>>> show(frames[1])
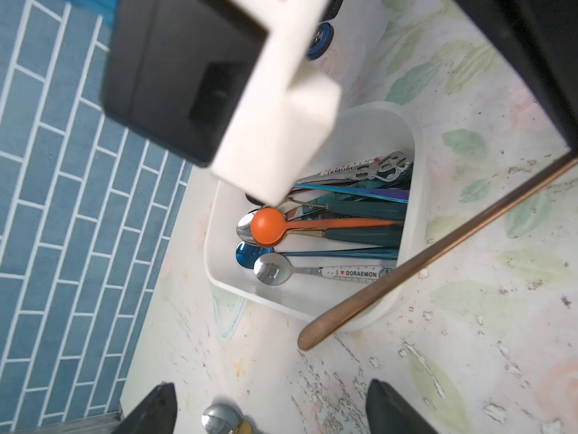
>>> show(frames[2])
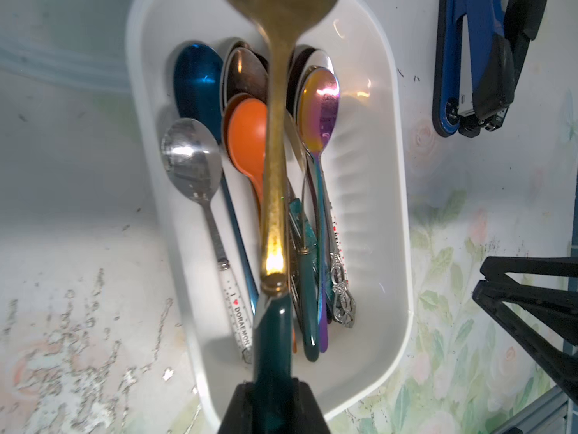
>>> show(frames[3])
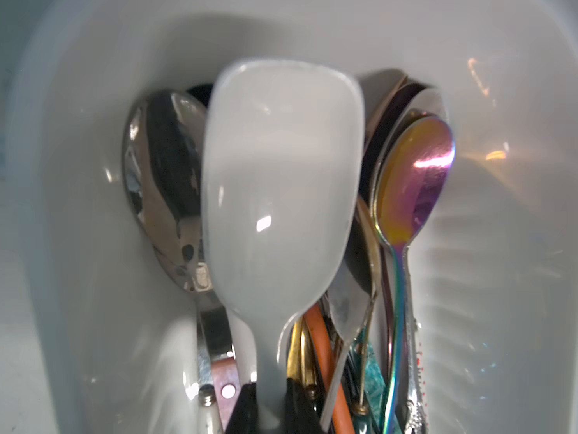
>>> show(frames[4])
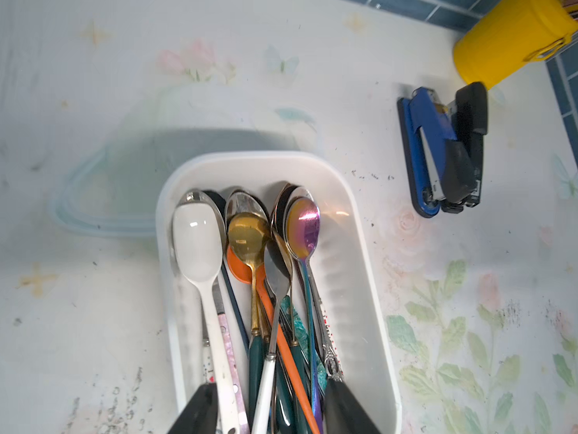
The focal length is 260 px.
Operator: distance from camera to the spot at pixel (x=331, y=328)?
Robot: ~27.1 cm.
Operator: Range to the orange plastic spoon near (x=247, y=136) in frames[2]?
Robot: ~17.1 cm.
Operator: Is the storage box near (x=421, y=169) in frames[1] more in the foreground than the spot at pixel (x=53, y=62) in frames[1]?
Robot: Yes.
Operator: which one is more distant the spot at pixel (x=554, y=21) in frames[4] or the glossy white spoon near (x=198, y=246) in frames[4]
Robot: The spot at pixel (x=554, y=21) in frames[4].
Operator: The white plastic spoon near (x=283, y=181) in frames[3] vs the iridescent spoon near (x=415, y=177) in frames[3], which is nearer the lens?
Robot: The white plastic spoon.
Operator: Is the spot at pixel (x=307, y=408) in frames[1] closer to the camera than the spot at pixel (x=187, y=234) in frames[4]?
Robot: No.
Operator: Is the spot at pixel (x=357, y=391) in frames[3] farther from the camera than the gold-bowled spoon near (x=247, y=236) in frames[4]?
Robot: No.
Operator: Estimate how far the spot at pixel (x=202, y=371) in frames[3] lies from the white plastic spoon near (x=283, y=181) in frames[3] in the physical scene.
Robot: ~9.7 cm.
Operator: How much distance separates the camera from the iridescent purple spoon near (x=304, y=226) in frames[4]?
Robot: ~25.4 cm.
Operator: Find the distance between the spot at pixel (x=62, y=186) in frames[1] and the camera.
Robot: ~44.6 cm.
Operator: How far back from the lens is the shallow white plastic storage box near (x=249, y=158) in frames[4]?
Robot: ~21.6 cm.
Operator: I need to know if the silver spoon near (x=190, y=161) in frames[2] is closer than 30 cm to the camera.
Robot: Yes.
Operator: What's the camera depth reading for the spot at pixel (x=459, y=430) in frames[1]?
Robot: ~17.8 cm.
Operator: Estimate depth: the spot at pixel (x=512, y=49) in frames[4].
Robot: ~40.1 cm.
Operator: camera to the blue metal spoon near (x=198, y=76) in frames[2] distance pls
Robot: ~15.9 cm.
